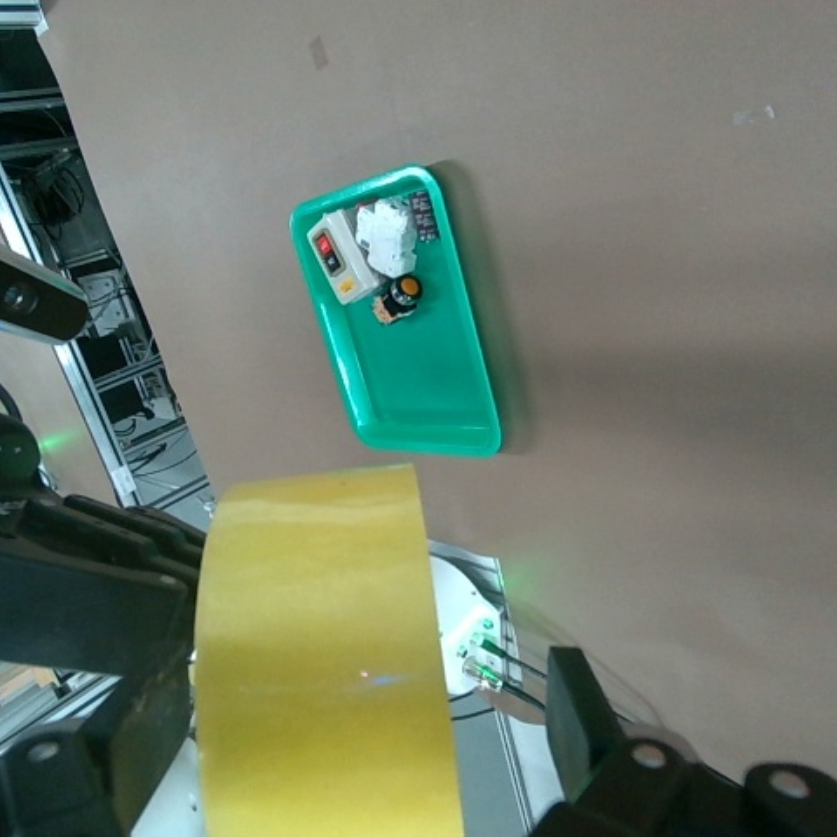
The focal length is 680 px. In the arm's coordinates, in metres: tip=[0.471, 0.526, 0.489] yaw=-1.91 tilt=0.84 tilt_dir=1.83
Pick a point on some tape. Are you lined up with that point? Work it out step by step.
Tape: pixel (328, 672)
Spot straight below the gripper: (373, 666)
Offset right in the image ≈ 0.009 m (as if seen from straight overhead; perspective puts the point's pixel left of the landing spot)
Offset up in the image ≈ 0.023 m
Image right, in the arm's axes = (cos(yaw), sin(yaw)) = (cos(-1.91), sin(-1.91)) = (-0.333, -0.943)
Image up, in the arm's axes = (-sin(yaw), cos(yaw)) = (0.943, -0.333)
Move = offset right * image right + offset up * image up = 0.009 * (-0.333, -0.943) + 0.023 * (0.943, -0.333) = (0.019, -0.016) m
Target = tip + move = (0.471, 0.526) + (0.019, -0.016) = (0.490, 0.510) m
Distance to move = sqrt(0.019^2 + (-0.016)^2) = 0.025 m
Lined up (within 0.02 m)? 0.025 >= 0.02, so no
